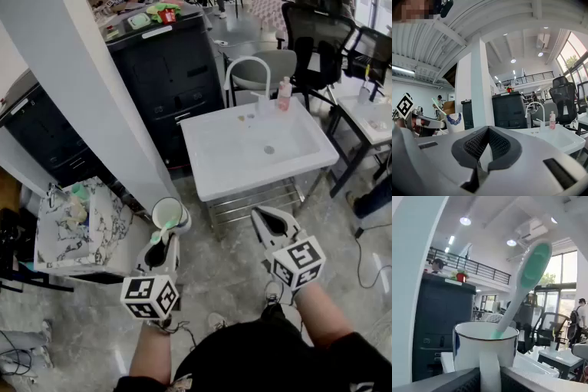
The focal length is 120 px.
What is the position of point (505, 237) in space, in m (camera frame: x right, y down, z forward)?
(0.904, -3.363, 6.643)

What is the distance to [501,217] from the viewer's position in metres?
5.251

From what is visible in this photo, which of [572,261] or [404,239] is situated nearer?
[404,239]

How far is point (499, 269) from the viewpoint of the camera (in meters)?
7.120

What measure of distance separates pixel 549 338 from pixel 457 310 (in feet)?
5.509

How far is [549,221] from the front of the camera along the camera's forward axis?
15.252 feet

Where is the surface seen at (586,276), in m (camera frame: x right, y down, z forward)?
(4.071, -0.846, 4.086)

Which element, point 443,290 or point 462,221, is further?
point 462,221

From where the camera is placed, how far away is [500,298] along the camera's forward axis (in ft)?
23.880

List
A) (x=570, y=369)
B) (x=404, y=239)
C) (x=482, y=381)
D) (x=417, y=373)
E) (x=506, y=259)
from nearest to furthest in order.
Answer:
(x=482, y=381)
(x=404, y=239)
(x=417, y=373)
(x=570, y=369)
(x=506, y=259)

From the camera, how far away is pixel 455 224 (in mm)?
5403

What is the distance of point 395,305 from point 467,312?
0.580 metres

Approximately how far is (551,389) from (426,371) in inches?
38.73

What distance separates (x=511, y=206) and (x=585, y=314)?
510.5 centimetres

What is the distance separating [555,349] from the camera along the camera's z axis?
1196 millimetres

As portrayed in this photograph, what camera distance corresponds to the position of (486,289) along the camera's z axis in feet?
23.631

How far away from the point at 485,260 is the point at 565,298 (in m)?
4.795

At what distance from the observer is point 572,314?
3.095 meters

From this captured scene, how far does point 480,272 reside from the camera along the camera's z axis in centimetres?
674.9

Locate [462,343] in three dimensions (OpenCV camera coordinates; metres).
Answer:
(-0.027, 0.048, 0.105)

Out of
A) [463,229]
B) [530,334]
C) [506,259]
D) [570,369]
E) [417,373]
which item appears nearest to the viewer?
[417,373]

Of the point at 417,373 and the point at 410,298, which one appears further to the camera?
the point at 417,373

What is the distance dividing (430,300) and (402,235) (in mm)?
463
